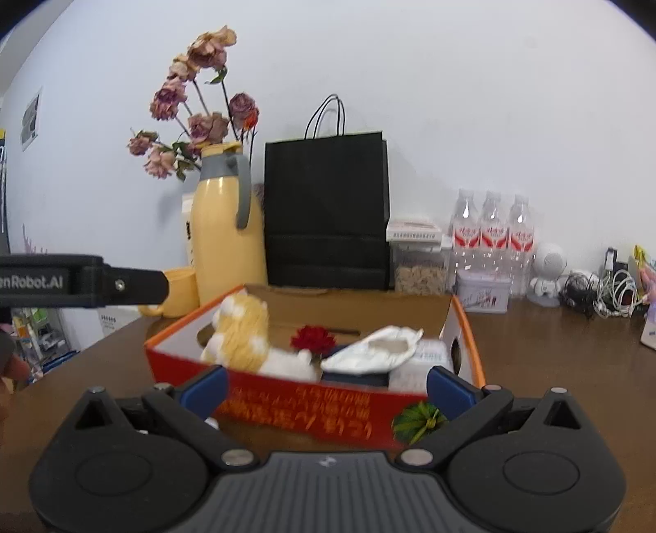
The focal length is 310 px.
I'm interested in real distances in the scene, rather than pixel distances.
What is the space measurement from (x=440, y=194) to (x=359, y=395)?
1.752 ft

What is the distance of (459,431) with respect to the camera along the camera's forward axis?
0.065 m

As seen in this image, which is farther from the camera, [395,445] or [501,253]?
[501,253]

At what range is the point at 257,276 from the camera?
21.68 inches

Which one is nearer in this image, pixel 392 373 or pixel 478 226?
pixel 392 373

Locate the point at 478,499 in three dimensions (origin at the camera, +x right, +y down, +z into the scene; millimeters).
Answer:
(26, 36, 40)

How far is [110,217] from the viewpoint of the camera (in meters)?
0.914

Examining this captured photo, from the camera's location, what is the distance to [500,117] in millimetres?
505

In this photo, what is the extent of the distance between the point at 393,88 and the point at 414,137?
0.418 ft

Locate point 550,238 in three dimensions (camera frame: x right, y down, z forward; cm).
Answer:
(50.9, -13.2, 55.4)

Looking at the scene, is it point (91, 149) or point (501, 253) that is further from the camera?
point (91, 149)

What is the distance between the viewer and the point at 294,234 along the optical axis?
615mm

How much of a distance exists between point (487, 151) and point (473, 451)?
2.218 feet

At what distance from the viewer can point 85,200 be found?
0.937m

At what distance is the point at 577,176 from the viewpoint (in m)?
0.484

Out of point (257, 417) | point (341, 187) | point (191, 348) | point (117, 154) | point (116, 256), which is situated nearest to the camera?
point (257, 417)

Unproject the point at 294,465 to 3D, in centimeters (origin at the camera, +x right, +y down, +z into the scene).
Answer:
(-0.7, 3.3, 5.3)

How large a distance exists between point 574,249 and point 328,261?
58.6 cm

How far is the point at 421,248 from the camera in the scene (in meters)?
0.518

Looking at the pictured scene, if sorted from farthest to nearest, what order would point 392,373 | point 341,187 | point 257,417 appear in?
1. point 341,187
2. point 392,373
3. point 257,417

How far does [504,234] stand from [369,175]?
1.002 ft

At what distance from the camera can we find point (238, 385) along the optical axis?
0.827ft

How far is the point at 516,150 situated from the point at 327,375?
614mm
